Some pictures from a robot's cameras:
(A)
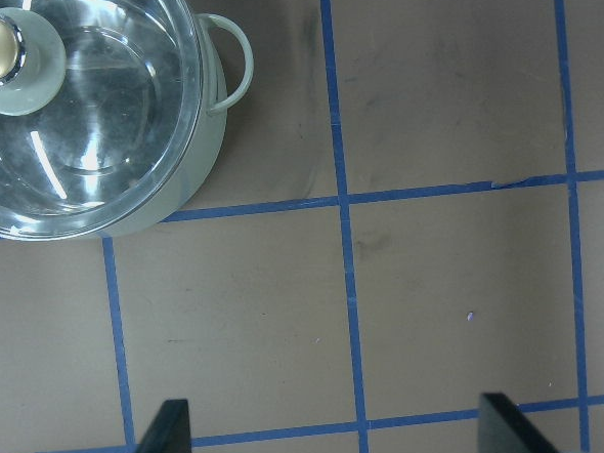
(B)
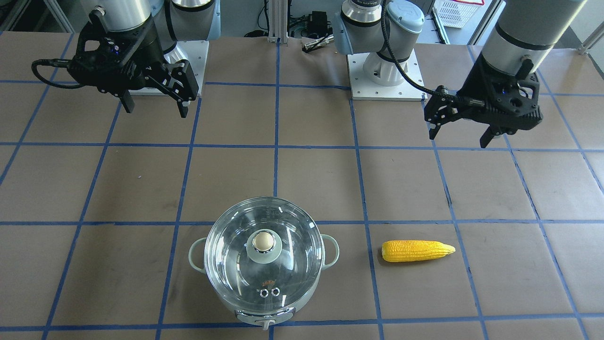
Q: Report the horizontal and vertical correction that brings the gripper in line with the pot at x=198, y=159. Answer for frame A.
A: Left: 0.092m, then up: 0.095m.
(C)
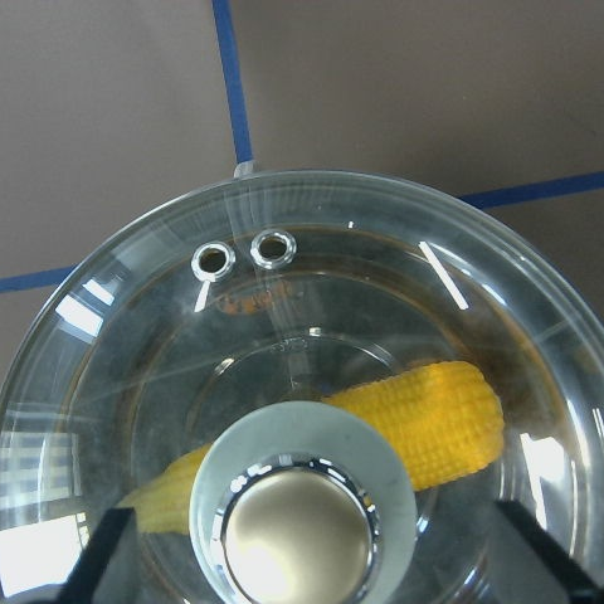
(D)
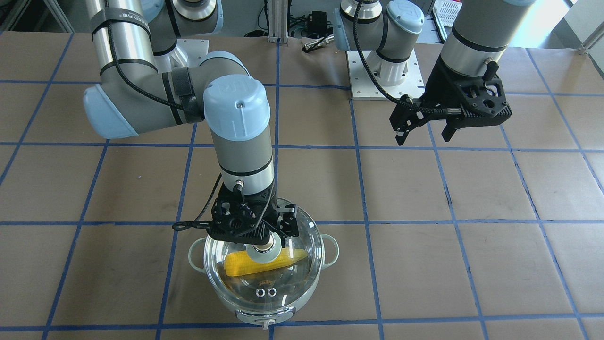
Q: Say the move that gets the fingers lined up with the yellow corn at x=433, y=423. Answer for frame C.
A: Right: 0.058m, then up: 0.001m.
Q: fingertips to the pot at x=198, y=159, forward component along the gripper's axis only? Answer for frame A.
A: 0.236m.
